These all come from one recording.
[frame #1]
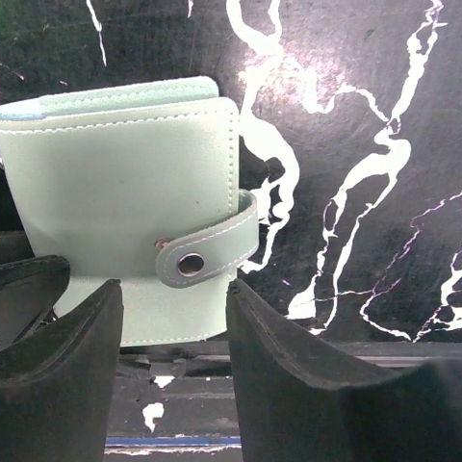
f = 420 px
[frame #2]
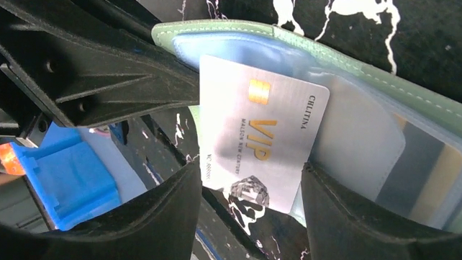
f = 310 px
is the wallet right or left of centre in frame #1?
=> Left.
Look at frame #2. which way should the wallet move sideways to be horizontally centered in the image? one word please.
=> Left.
